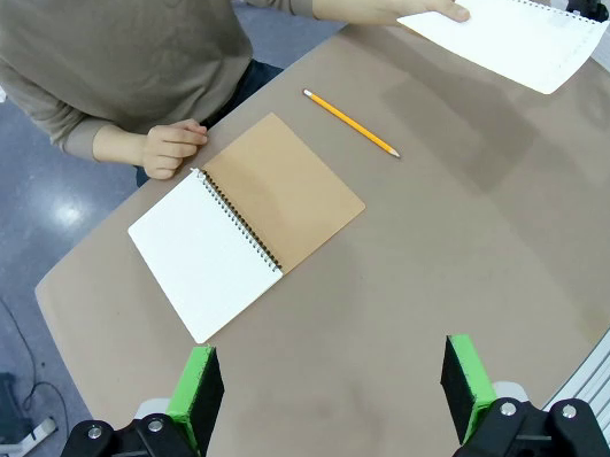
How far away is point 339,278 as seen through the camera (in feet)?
1.665

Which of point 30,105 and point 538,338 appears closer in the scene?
point 538,338

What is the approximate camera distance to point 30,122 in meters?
1.908

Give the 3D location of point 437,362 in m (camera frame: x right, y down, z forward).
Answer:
(0.155, 0.157, 0.454)

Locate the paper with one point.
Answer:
(507,37)

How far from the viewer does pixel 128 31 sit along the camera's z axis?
1.780ft

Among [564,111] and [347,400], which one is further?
[564,111]

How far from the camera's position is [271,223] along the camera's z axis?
21.54 inches

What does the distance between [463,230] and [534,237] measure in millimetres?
97

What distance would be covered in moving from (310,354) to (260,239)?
6.38 inches

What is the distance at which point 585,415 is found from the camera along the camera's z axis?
8.1 cm

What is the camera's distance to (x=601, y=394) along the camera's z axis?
418 mm

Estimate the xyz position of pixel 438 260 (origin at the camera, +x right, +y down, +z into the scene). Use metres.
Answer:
(0.163, 0.039, 0.492)

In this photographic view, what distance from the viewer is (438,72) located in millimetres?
573

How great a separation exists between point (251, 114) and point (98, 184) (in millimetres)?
1355

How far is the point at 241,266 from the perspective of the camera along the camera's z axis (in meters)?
0.531

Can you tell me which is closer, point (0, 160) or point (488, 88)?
point (488, 88)

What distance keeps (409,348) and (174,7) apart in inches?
23.36
